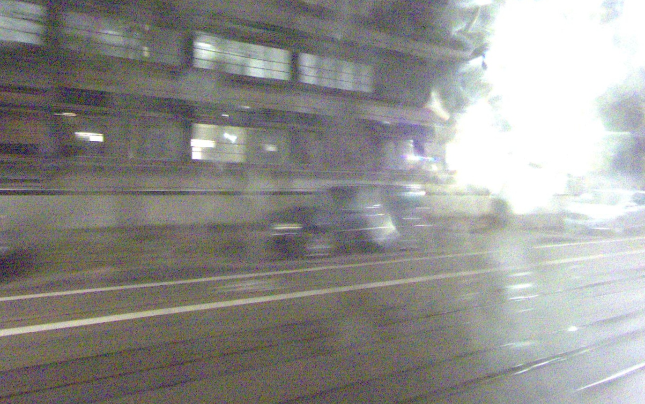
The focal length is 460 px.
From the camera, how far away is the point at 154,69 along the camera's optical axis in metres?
20.0

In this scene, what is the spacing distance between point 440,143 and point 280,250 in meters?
23.6

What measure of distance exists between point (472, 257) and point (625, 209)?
9205 millimetres

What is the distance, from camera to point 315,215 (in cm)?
958

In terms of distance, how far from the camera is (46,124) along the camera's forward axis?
721 inches

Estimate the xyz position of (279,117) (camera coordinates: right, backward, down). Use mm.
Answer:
(-2280, -24173, -4320)

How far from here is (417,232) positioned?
36.9 ft

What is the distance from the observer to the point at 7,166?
17613 millimetres

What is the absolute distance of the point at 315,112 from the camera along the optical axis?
83.0ft

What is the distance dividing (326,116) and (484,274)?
18754mm

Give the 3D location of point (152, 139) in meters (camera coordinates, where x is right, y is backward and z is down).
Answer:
(-7.84, -20.64, -2.77)

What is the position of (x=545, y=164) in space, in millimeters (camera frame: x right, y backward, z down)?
(13989, -29902, -2307)

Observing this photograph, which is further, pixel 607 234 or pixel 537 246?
pixel 607 234

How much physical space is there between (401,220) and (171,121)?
13.4 metres

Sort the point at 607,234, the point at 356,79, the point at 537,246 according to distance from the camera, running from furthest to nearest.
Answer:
the point at 356,79, the point at 607,234, the point at 537,246

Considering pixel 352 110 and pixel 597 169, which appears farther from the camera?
pixel 597 169

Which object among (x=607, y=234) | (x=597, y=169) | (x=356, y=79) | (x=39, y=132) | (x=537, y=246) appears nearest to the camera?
(x=537, y=246)

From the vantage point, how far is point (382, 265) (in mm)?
8866

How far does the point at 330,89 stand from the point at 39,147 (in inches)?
552

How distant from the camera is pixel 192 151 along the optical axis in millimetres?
21810

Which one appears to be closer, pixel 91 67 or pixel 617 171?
pixel 91 67

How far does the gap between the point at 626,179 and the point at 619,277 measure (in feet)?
94.3

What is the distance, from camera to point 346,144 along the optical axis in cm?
3035
